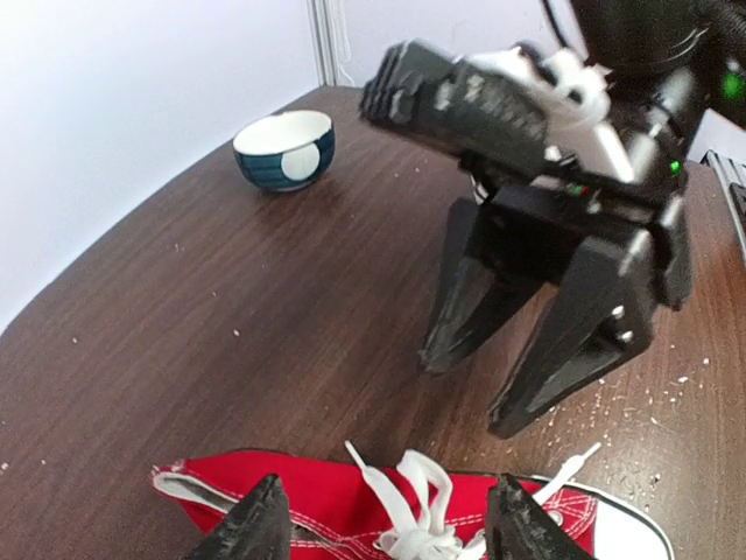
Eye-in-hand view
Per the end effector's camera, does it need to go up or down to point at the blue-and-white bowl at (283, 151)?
up
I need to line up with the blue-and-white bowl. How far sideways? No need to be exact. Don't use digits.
left by ten centimetres
